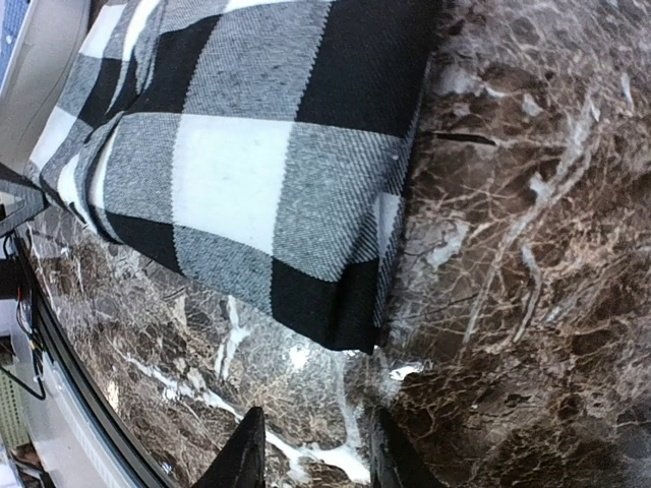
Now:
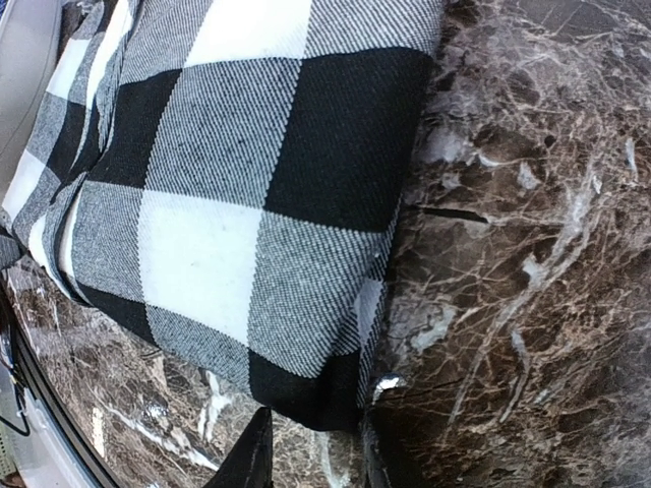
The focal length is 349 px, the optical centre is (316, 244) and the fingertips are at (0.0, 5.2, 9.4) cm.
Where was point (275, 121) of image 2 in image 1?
[307, 49]
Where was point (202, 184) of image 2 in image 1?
[239, 105]
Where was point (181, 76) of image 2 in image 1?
[221, 19]
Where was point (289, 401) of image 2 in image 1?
[309, 312]
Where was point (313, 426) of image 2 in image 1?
[331, 344]
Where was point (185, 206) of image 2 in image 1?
[221, 126]
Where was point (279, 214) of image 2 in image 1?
[308, 122]
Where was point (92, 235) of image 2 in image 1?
[127, 161]
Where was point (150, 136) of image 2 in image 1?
[190, 68]
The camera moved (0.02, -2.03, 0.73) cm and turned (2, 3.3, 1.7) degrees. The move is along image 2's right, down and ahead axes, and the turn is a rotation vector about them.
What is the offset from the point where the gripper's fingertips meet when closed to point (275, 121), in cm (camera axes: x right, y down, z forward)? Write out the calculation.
Same point in image 1: (307, 49)
Lens distortion: too large to triangulate
Depth by eye ≈ 7.6 cm
Right of the camera = (x - centre x) * depth / focal length = (275 - 316) * 7.6 / 349 = -0.9 cm
Down from the camera = (y - centre y) * depth / focal length = (121 - 244) * 7.6 / 349 = -2.7 cm
From the fingertips = (right, down, depth) - fingertips = (-0.9, -2.7, 7.6) - (0.0, 5.2, 9.4) = (-0.9, -7.9, -1.8) cm
Would the fingertips close on that exact spot? no
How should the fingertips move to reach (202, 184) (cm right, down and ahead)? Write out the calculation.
Same point in image 1: (239, 105)
Lens distortion: too large to triangulate
Depth by eye ≈ 8.5 cm
Right of the camera = (x - centre x) * depth / focal length = (202 - 316) * 8.5 / 349 = -2.8 cm
Down from the camera = (y - centre y) * depth / focal length = (184 - 244) * 8.5 / 349 = -1.5 cm
From the fingertips = (right, down, depth) - fingertips = (-2.8, -1.5, 8.5) - (0.0, 5.2, 9.4) = (-2.8, -6.7, -0.9) cm
Would the fingertips close on that exact spot? no
